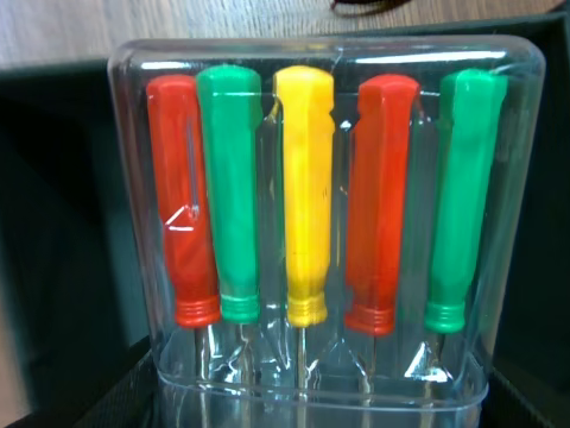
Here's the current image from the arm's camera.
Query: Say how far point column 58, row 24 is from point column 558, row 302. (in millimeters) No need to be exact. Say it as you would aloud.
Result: Two hundred thirty-seven millimetres.
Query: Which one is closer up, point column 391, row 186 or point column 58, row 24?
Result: Point column 391, row 186.
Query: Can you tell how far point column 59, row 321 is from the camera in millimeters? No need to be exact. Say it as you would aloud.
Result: One hundred thirty-six millimetres.
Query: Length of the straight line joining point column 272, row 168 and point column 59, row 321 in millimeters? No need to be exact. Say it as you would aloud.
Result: One hundred twelve millimetres.
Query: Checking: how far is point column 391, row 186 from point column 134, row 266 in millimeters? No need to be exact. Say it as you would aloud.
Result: One hundred fifty-two millimetres.
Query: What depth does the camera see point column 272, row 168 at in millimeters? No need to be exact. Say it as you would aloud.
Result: Sixty-four millimetres.
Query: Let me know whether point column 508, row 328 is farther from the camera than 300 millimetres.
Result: No.
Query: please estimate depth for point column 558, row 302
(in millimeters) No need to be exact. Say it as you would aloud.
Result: One hundred thirty-four millimetres.
